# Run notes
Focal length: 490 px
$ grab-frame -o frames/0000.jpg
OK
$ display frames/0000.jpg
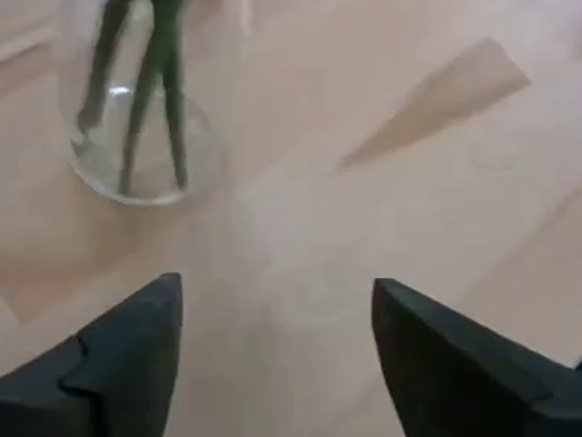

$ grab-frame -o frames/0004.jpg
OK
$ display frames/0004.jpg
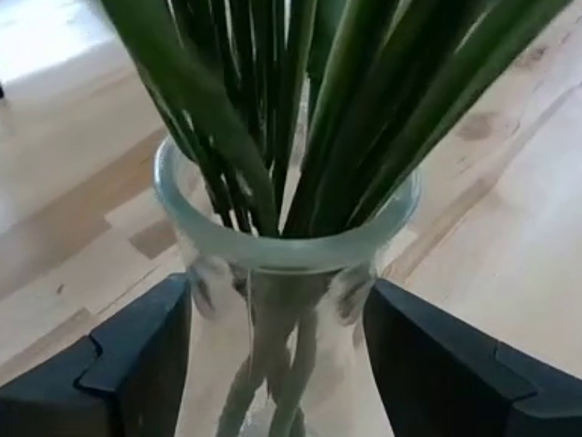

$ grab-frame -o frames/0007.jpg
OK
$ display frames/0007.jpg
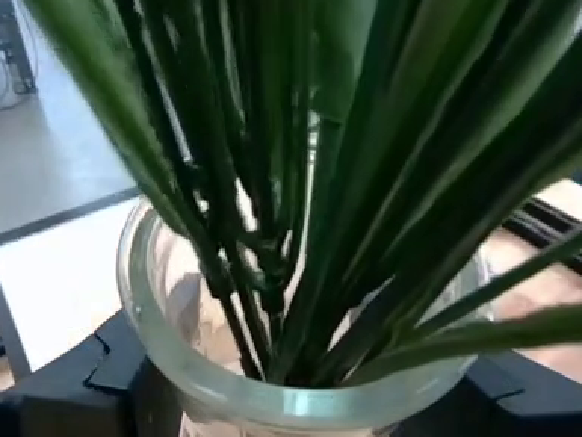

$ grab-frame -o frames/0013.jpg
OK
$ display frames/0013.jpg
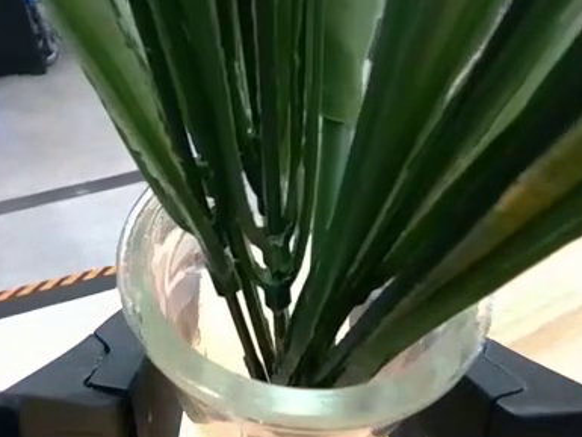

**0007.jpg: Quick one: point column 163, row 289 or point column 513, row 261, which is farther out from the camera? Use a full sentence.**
As for point column 513, row 261 and point column 163, row 289, the farther away is point column 513, row 261.

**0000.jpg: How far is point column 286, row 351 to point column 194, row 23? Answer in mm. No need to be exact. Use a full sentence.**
The real-world distance between point column 286, row 351 and point column 194, row 23 is approximately 134 mm.

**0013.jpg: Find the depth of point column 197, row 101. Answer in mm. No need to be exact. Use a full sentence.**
The camera sees point column 197, row 101 at a depth of 61 mm.

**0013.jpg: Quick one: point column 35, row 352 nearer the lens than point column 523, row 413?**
nope

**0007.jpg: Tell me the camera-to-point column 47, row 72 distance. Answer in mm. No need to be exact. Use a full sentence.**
Along the camera's viewing axis, point column 47, row 72 is 2960 mm out.

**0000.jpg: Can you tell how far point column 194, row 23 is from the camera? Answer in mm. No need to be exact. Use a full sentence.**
Seen from the camera, point column 194, row 23 lies at a depth of 197 mm.

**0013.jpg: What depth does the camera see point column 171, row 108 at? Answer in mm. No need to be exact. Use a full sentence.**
From where the picture was taken, point column 171, row 108 is about 61 mm away.

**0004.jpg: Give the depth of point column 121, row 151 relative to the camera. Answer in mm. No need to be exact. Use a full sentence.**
The z-distance from the camera to point column 121, row 151 is 301 mm.

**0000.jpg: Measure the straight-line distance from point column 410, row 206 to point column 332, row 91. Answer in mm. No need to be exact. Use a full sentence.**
The real-world distance between point column 410, row 206 and point column 332, row 91 is approximately 58 mm.

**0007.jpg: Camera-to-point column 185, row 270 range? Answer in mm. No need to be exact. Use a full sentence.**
Point column 185, row 270 has a depth from the camera of 89 mm.

